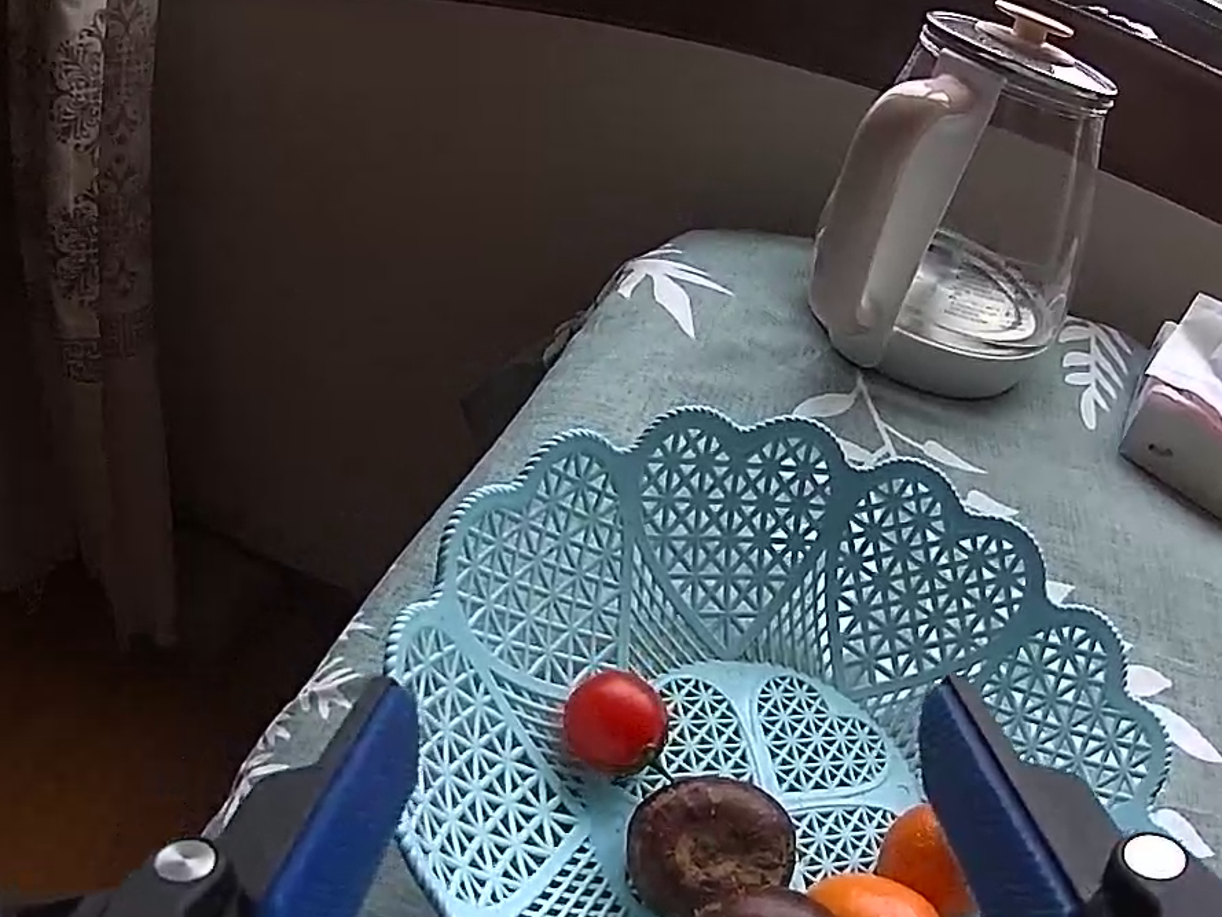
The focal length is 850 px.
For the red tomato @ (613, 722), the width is 3 cm.
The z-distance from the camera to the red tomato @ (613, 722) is 21 cm.
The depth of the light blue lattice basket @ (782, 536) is 28 cm.
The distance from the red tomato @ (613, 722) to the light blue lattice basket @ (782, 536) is 9 cm.
